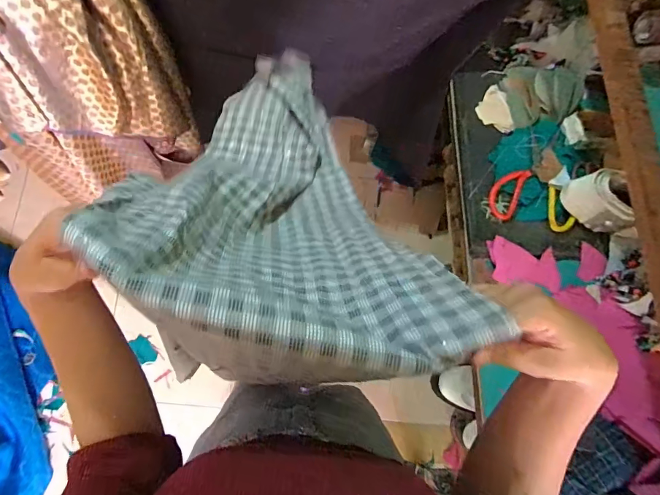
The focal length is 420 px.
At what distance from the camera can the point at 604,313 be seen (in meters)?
0.79

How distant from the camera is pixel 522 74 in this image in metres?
0.89

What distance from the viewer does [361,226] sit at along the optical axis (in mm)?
513

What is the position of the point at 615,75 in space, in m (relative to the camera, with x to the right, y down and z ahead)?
(0.407, -0.248, 0.647)

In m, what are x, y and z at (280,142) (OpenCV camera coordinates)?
(-0.082, -0.173, 0.676)

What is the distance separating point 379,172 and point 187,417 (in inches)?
39.56

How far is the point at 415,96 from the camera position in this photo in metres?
1.01

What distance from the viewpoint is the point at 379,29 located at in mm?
937

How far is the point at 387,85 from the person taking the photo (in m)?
1.02

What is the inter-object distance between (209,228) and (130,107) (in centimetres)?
64.4

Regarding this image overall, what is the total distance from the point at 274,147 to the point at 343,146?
2.778ft

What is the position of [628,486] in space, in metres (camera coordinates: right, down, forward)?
(0.451, 0.364, 0.686)

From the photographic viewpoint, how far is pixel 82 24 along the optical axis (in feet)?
2.18

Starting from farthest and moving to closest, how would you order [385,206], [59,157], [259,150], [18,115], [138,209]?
[385,206] → [59,157] → [18,115] → [259,150] → [138,209]

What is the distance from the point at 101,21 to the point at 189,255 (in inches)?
24.55

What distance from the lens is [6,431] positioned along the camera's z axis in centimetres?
108.8

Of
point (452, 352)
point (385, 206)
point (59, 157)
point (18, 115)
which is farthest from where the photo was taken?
point (385, 206)

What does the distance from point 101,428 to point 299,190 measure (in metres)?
0.40

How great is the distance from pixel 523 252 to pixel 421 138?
400 millimetres

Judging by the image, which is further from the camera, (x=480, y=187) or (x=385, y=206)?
(x=385, y=206)

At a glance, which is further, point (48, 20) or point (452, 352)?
point (48, 20)

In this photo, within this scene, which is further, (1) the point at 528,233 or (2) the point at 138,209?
(1) the point at 528,233

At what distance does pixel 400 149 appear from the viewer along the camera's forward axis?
1.10 metres
